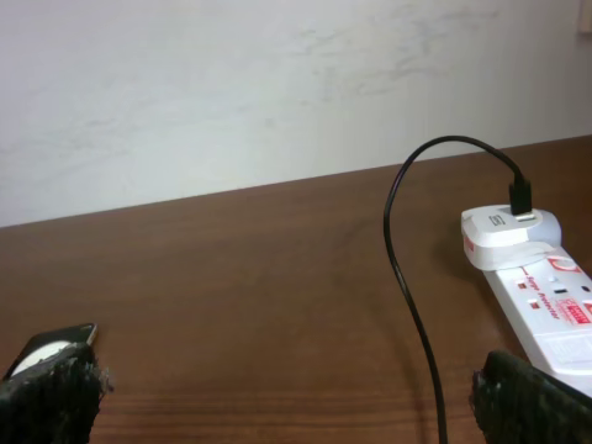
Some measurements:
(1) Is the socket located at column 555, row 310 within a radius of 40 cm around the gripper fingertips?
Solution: Yes.
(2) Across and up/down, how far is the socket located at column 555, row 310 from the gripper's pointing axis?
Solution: Right 18.3 cm, then down 10.1 cm.
